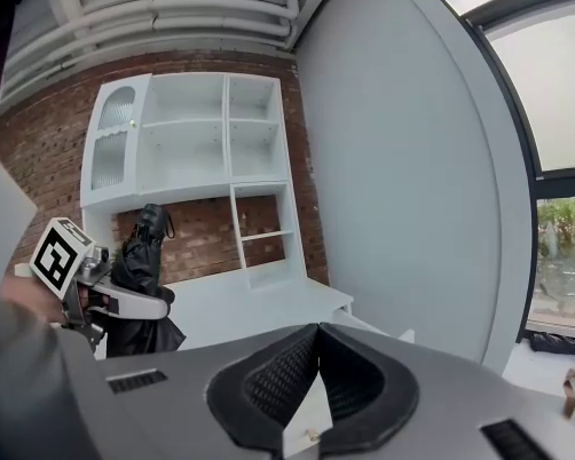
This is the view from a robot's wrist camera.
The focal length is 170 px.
(1) What's the distance from my viewpoint to the surface at x=349, y=93?
Solution: 77.6 cm.
(2) What's the distance from my viewpoint to the surface at x=458, y=156?
Solution: 37.3 cm.
(3) What's the distance from my viewpoint to the surface at x=399, y=232?
Solution: 64.8 cm.
(4) What's the distance from my viewpoint to the surface at x=336, y=314?
Solution: 56.3 cm.
(5) What's the distance from my viewpoint to the surface at x=455, y=242?
Solution: 42.2 cm.
